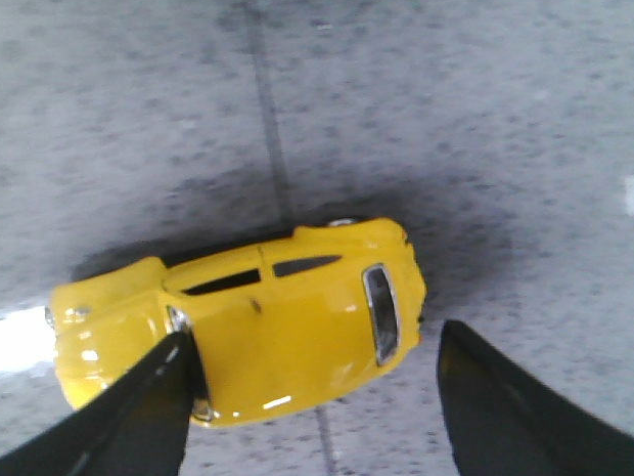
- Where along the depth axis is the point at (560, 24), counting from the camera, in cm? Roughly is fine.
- The depth is 16 cm.
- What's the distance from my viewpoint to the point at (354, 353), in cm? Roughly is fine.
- Roughly 12 cm from the viewpoint.
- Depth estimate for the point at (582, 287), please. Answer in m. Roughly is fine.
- Somewhere near 0.18 m.
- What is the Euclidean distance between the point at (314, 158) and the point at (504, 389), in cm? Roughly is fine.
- Close to 9 cm.
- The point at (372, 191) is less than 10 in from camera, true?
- yep
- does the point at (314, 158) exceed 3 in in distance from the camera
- yep
